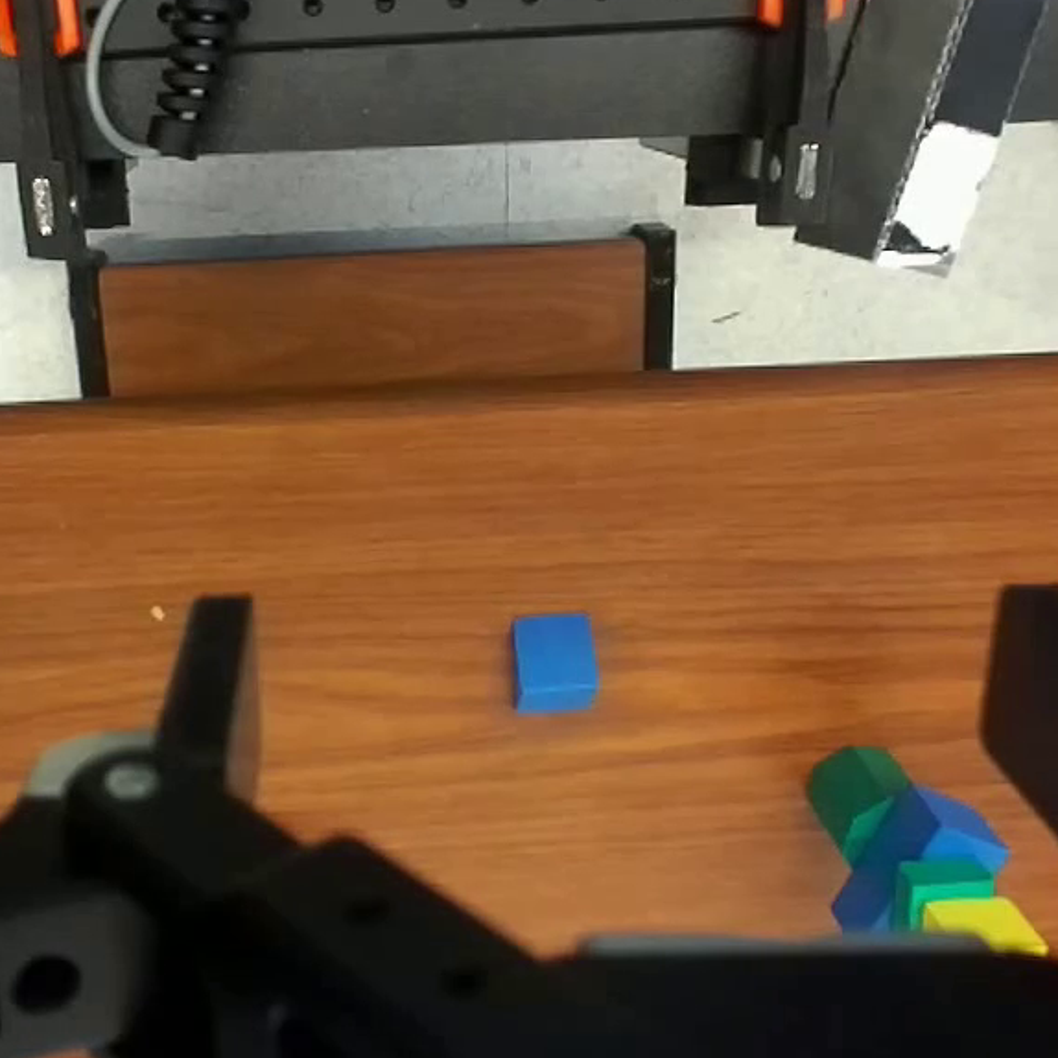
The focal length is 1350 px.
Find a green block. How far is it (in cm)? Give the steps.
Position in the image: (928, 881)
Edge pixels: (895, 896), (995, 892)
Span in pixels = sqrt((995 - 895)**2 + (896 - 892)**2) = 100 px
Physical span ~ 3.3 cm
Depth = focal length * physical span / span in pixels = 1350 * 3.3 / 100 = 44.5 cm
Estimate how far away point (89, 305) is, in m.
1.029
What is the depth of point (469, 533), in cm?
50.4
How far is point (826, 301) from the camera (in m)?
1.212
